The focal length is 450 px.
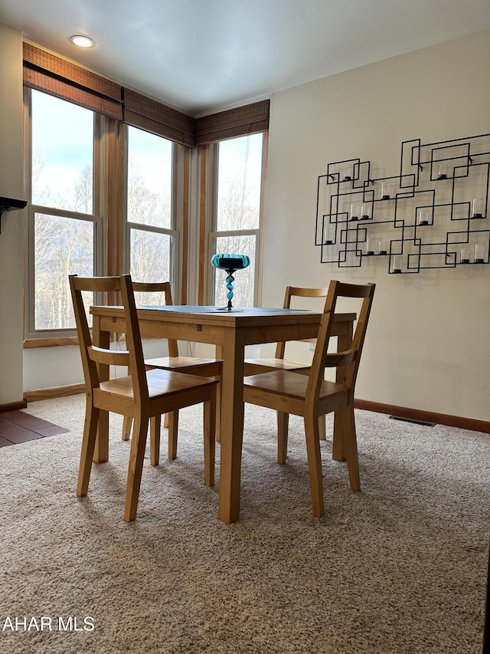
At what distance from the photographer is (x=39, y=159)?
334cm

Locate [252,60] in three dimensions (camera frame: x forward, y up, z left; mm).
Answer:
(3355, 1966, -54)

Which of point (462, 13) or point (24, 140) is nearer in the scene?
point (462, 13)

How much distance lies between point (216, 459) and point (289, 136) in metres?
2.77

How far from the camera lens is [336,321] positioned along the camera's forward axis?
2.17 metres

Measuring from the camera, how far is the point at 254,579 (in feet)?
4.34

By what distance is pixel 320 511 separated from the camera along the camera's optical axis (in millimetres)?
1702

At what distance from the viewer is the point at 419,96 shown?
3.12m

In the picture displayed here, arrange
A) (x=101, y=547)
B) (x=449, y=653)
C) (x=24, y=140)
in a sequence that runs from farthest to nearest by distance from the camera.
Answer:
1. (x=24, y=140)
2. (x=101, y=547)
3. (x=449, y=653)

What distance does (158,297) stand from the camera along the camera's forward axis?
172 inches

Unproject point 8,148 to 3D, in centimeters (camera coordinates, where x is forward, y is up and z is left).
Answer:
(300, 118, 156)

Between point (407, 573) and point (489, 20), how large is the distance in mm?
3105

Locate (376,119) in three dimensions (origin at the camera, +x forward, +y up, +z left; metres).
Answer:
(3.33, 1.52, -0.96)

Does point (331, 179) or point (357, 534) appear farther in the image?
point (331, 179)

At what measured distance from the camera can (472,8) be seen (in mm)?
2650

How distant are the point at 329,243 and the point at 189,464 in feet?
6.95

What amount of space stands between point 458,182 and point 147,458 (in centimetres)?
257

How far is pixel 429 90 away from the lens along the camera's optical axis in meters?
3.08

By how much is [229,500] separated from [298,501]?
1.14 ft

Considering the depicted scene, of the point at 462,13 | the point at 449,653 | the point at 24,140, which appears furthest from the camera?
the point at 24,140

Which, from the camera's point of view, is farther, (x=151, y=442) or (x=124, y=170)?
(x=124, y=170)

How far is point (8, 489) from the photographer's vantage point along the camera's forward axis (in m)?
1.85

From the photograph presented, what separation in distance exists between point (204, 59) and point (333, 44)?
0.94m
